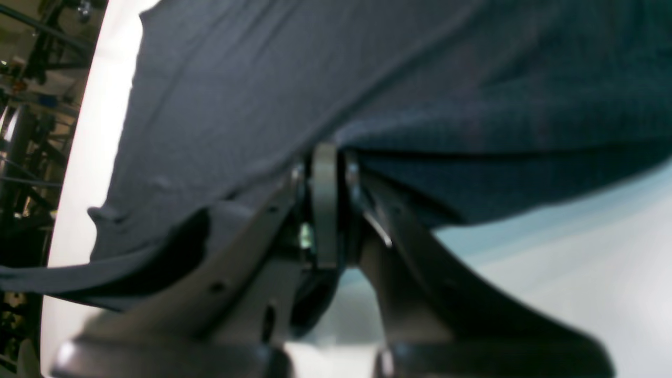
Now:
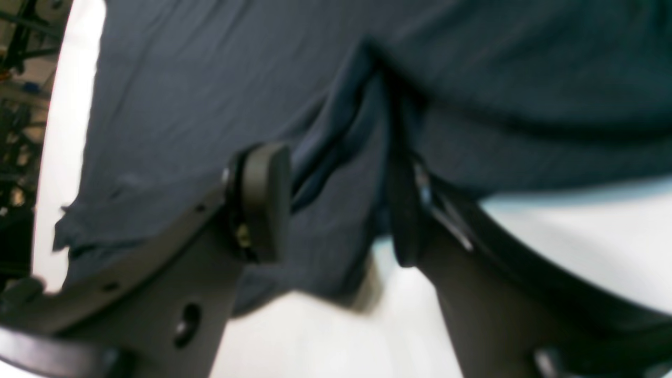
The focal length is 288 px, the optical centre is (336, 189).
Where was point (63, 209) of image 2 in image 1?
[90, 211]
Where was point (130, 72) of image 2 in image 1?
[166, 86]
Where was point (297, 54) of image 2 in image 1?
[330, 70]
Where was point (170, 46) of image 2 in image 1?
[207, 63]
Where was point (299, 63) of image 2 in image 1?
[331, 77]
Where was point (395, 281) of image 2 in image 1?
hidden
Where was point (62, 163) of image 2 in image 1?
[91, 168]
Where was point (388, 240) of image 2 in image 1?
hidden
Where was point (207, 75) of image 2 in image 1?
[242, 88]
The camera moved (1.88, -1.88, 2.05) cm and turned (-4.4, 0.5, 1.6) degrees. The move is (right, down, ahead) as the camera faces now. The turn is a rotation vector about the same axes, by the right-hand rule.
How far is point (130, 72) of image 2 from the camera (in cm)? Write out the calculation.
Match in image 1: (166, 86)
Lens distortion: small
Without the rotation = (166, 86) rotated by (4.4, -0.5, -1.6) degrees = (154, 65)
Parallax in x = 154 - 130 = 24 px
Pixels from centre = 154 - 336 = -182 px
Depth = (focal length · move right - pixels from centre · move ahead) / parallax = (288 · 1.88 - (-182) · 2.05) / 24 = (541.44 - (-373.1)) / 24 = 914.54 / 24 = 38.1 cm
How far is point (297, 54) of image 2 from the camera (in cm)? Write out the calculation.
Match in image 1: (330, 70)
Lens distortion: small
Without the rotation = (330, 70) rotated by (4.4, -0.5, -1.6) degrees = (323, 43)
Parallax in x = 323 - 297 = 26 px
Pixels from centre = 323 - 336 = -13 px
Depth = (focal length · move right - pixels from centre · move ahead) / parallax = (288 · 1.88 - (-13) · 2.05) / 26 = (541.44 - (-26.65)) / 26 = 568.09 / 26 = 21.8 cm
